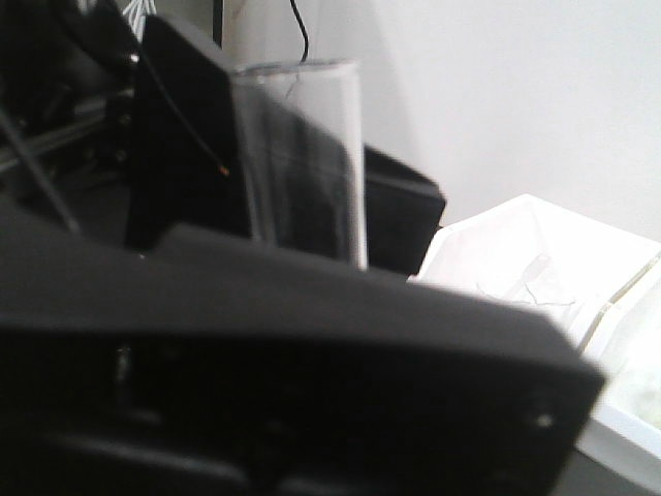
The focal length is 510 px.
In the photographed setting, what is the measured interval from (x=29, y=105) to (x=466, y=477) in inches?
5.42

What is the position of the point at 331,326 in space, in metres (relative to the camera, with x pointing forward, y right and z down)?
(0.056, 0.000, 0.010)

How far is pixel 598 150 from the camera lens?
619 mm

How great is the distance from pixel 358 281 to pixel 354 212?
4.1cm

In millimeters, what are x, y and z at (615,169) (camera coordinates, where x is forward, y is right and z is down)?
(611, 341, -74)

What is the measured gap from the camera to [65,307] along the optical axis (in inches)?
2.04

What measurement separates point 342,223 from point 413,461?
50 millimetres

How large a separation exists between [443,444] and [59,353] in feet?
0.14

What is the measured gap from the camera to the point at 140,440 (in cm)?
5.8

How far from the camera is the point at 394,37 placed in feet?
2.59

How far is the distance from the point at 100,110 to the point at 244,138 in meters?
0.08

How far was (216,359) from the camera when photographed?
5.5 cm

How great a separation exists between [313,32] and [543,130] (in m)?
0.45

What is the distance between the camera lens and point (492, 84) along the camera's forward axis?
0.69 m

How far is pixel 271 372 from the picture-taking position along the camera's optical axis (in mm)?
56

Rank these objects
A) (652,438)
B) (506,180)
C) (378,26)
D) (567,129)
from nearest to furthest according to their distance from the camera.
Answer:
(652,438)
(567,129)
(506,180)
(378,26)

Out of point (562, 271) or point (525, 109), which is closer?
point (562, 271)

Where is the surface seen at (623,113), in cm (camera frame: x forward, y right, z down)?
(59.2, 34.0, -13.7)

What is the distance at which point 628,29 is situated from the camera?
0.57m

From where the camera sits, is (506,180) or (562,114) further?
(506,180)

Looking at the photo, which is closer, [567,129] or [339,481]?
[339,481]

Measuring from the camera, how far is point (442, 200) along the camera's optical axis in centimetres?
16.4

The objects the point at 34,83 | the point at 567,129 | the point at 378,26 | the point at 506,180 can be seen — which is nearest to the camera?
the point at 34,83
